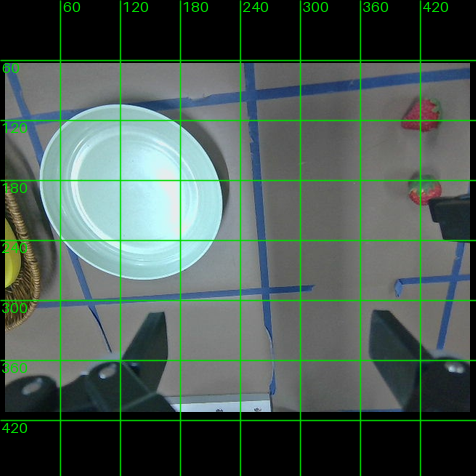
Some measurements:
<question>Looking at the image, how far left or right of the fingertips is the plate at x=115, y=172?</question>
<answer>15.7 cm left</answer>
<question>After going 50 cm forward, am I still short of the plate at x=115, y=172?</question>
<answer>no</answer>
